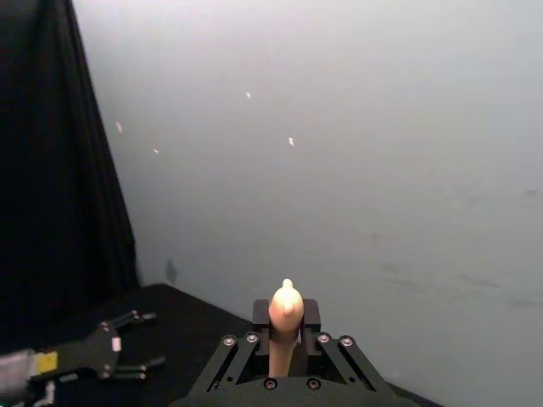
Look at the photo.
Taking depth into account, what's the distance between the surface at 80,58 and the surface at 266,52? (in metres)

0.710 m

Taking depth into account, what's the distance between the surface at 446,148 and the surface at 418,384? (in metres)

0.321 m

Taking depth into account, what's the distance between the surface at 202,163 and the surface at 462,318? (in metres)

0.521 m

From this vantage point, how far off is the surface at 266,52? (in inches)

20.0 in

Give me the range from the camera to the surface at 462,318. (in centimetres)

39.2 cm

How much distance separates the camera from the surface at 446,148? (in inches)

14.3 in

